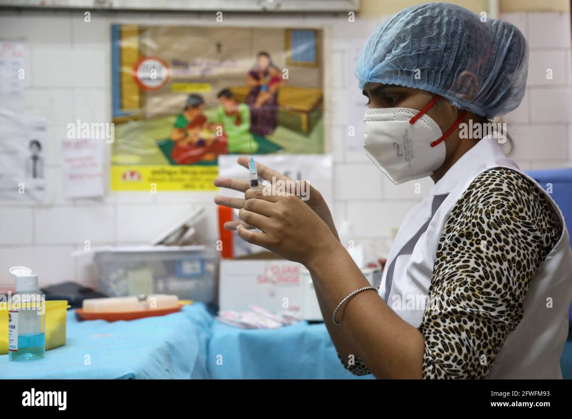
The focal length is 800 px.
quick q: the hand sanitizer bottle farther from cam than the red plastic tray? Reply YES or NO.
NO
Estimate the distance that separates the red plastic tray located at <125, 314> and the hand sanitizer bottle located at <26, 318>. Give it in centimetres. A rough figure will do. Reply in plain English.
Around 47 cm, point to point.
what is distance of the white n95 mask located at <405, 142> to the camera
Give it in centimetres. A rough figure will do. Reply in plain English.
Roughly 120 cm.
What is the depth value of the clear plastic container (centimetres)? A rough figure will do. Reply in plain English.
Approximately 198 cm.
